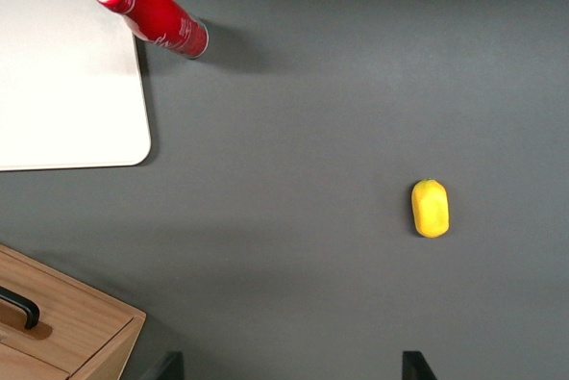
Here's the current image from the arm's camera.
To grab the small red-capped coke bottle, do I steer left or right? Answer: Left
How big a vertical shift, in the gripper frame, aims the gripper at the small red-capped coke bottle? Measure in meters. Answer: Up 0.233 m
